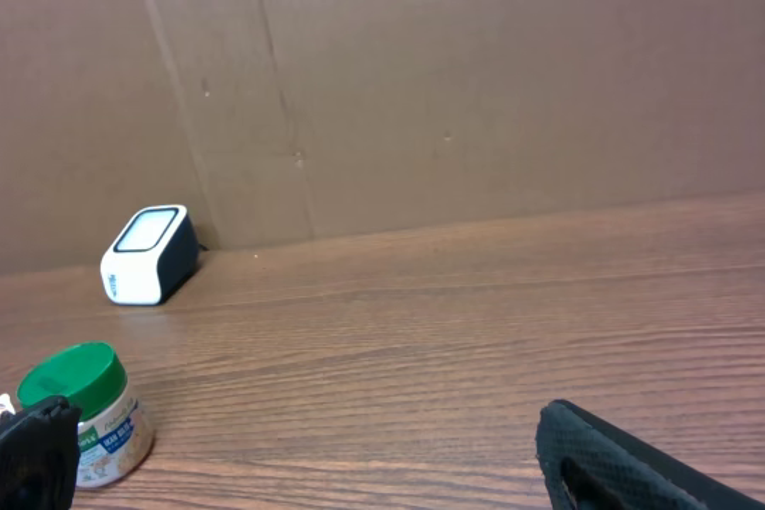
Suppose a grasp at the current spot misses the jar. Seen from the camera, which side of the empty grasp is the jar on, right or left?
[A] left [B] right

[A]

Were the jar exchanged with an item placed at the very middle of the picture, in which direction, right or left, would the item be carried?
[A] left [B] right

[A]

